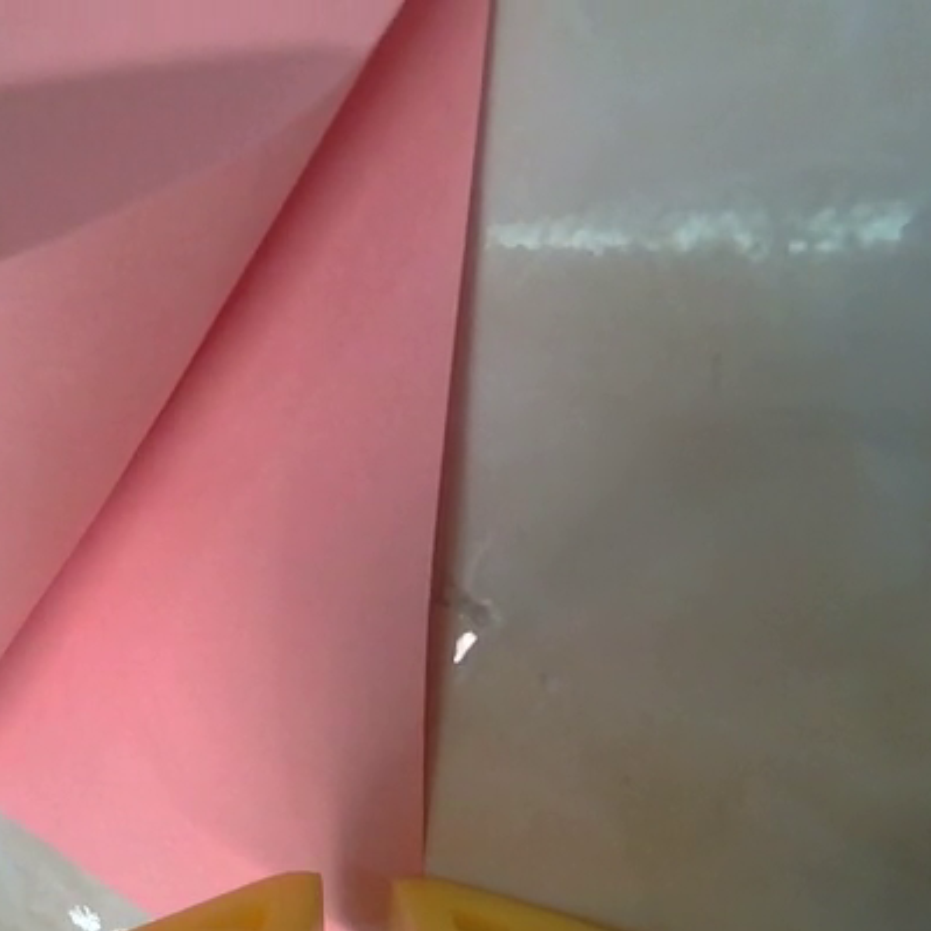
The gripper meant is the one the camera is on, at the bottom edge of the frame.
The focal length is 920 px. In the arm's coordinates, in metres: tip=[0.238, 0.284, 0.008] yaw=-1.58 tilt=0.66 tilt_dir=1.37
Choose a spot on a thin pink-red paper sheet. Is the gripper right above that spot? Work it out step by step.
Thin pink-red paper sheet: at (59, 529)
Spot straight below the gripper: (367, 914)
Offset right in the image ~ -0.029 m
Offset up in the image ~ 0.038 m
Image right, in the arm's axes = (cos(yaw), sin(yaw)) = (cos(-1.58), sin(-1.58)) = (-0.009, -1.000)
Image up, in the arm's axes = (-sin(yaw), cos(yaw)) = (1.000, -0.009)
Move = offset right * image right + offset up * image up = -0.029 * (-0.009, -1.000) + 0.038 * (1.000, -0.009) = (0.038, 0.029) m
New position = tip + move = (0.238, 0.284) + (0.038, 0.029) = (0.276, 0.313) m
Length of the move = sqrt(0.038**2 + 0.029**2) = 0.048 m
Lined up (within 0.02 m)? 0.048 >= 0.02, so no
